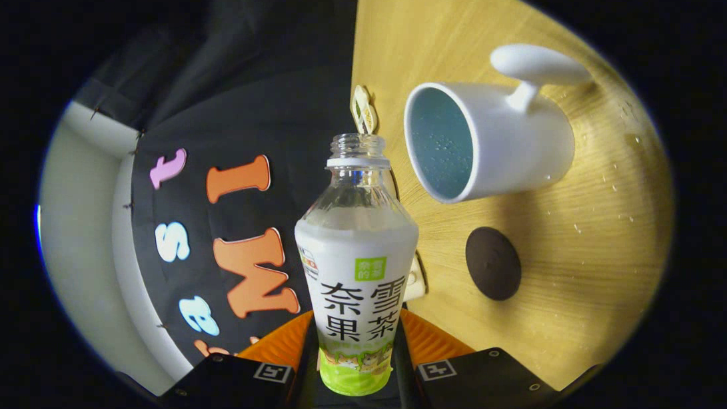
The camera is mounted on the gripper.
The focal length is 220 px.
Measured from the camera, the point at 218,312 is 0.584 m away.
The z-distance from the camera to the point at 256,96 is 0.769 m.
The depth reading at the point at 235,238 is 0.637 m.
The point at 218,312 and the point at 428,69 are 1.008 m apart.
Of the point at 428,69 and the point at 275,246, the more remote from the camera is the point at 275,246.
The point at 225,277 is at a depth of 0.610 m.
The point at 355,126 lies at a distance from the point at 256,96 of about 0.495 m.
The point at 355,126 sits 0.756 m from the camera.
